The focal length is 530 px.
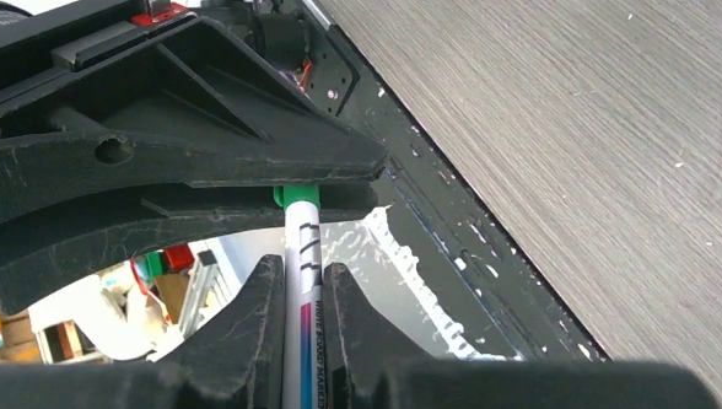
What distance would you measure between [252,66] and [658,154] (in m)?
0.276

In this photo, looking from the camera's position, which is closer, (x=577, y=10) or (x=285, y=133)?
(x=285, y=133)

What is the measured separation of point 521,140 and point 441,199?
3.88 inches

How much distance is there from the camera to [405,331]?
55.7 centimetres

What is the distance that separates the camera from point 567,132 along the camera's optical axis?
38.4cm

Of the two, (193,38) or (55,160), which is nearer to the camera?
(55,160)

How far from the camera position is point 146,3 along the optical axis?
0.547 feet

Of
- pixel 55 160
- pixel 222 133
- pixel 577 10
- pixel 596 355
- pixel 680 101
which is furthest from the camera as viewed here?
pixel 596 355

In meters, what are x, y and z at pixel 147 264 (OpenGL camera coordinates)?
(-1.212, -0.342, -2.926)

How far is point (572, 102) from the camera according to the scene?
0.378m

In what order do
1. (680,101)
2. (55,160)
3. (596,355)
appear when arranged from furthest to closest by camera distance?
(596,355), (680,101), (55,160)

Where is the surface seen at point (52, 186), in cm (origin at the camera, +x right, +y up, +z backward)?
(-8.0, 0.5, -13.1)

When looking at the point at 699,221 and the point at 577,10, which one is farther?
the point at 577,10

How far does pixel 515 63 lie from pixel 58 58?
33.3cm

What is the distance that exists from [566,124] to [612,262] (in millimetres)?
100

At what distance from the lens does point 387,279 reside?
564 mm

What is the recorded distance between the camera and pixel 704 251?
1.094 feet

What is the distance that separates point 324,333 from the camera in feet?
0.360

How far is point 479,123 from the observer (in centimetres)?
43.9

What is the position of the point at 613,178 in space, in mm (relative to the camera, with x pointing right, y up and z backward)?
(167, 17, -366)

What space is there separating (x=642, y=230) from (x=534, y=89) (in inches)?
4.79

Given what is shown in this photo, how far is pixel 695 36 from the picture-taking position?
315 mm
